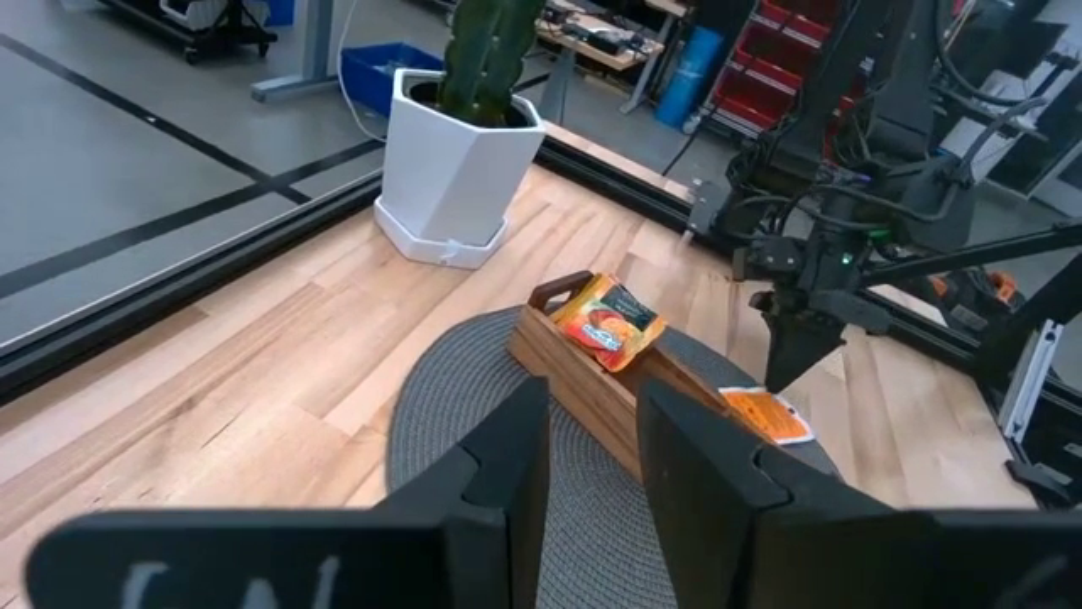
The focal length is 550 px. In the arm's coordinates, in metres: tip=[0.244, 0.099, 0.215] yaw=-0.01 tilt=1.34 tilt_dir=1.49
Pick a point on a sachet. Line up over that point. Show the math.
Sachet: pixel (609, 322)
Where the gripper would land: below the image
Offset right in the image ≈ 0.085 m
Offset up in the image ≈ 0.263 m
Image right, in the arm's axes = (cos(yaw), sin(yaw)) = (cos(-0.01), sin(-0.01)) = (1.000, -0.010)
Image up, in the arm's axes = (-sin(yaw), cos(yaw)) = (0.010, 1.000)
Move = offset right · image right + offset up · image up = 0.085 · (1.000, -0.010) + 0.263 · (0.010, 1.000) = (0.088, 0.262) m
New position = tip + move = (0.244, 0.099) + (0.088, 0.262) = (0.332, 0.361) m
Distance to move = √(0.088² + 0.262²) = 0.276 m
Lined up already (within 0.02 m)? 0.276 ≥ 0.02, so no
